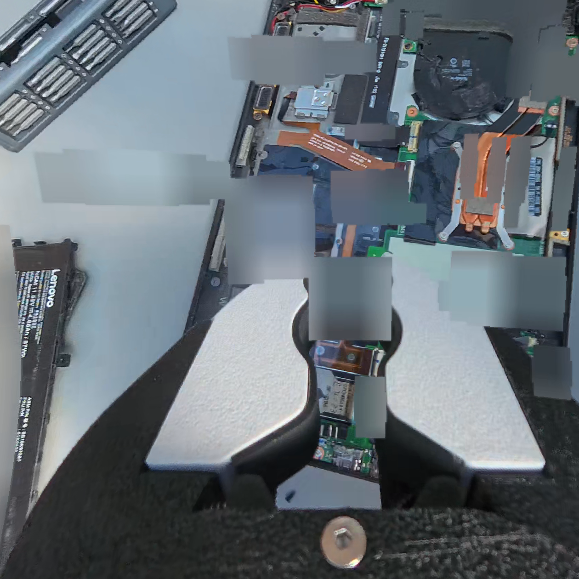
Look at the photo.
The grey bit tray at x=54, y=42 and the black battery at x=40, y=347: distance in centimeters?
20.5 centimetres

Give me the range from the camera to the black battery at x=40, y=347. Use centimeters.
26.1 centimetres

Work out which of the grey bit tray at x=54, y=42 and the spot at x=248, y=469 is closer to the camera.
the spot at x=248, y=469

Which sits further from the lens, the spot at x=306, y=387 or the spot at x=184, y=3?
the spot at x=184, y=3

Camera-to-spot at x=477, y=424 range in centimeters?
6.4 centimetres

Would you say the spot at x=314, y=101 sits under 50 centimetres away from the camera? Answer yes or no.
yes

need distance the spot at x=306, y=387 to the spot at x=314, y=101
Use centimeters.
22.5 centimetres

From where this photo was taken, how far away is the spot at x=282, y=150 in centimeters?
24.6 centimetres

